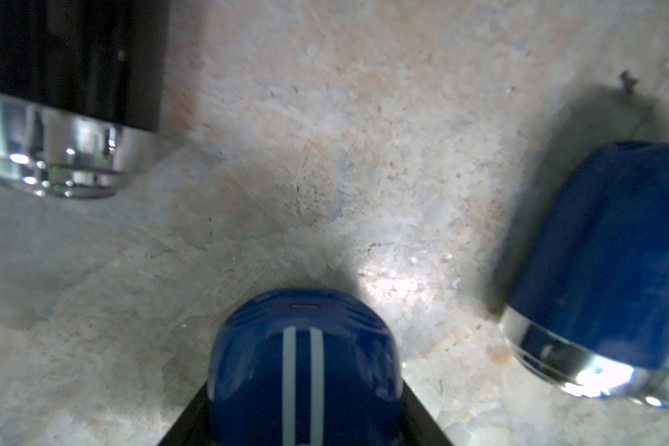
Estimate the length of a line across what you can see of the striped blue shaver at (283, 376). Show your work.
True size ≈ 5.0 cm
Edges: (208, 376), (400, 376)
Apparent size = 400 - 208 = 192 px
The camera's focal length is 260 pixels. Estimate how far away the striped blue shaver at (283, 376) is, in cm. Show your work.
Distance from the camera = focal length * true size / apparent size = 260 * 5.0 / 192 = 6.8 cm
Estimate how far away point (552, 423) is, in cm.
11.6
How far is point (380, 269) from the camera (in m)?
0.09
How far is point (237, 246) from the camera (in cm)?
8.4
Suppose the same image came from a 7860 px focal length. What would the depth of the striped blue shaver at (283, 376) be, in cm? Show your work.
Distance from the camera = focal length * true size / apparent size = 7860 * 5.0 / 192 = 204.7 cm
